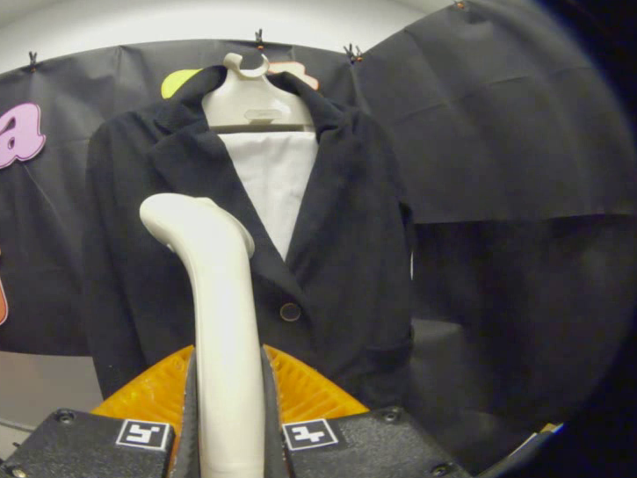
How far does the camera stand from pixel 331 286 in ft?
1.028

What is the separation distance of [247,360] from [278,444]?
0.052 m

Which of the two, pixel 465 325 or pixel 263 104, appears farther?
pixel 465 325

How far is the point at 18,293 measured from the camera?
401mm

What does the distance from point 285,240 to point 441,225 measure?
721 millimetres

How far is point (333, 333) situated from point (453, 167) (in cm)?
64.3

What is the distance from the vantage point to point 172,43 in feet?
1.940

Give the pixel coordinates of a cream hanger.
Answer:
(255, 100)

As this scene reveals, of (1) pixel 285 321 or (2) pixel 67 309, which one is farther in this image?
(2) pixel 67 309

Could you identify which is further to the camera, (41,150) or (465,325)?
(465,325)

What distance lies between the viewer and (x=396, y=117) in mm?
851

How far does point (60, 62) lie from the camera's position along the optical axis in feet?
1.291

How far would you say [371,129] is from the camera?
0.376 meters

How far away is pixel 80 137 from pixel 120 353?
2.147 feet

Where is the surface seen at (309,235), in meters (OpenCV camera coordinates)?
(-0.009, -0.004, 0.293)

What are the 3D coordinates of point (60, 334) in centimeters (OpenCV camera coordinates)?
(-65.2, 31.0, 46.9)

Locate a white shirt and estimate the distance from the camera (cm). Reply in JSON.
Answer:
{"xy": [279, 179], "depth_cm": 30.0}

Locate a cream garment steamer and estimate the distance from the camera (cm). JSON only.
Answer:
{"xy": [218, 309], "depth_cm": 11.8}

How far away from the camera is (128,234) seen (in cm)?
21.8

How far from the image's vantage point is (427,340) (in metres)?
0.922

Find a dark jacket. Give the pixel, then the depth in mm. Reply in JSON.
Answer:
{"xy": [341, 265], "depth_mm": 321}
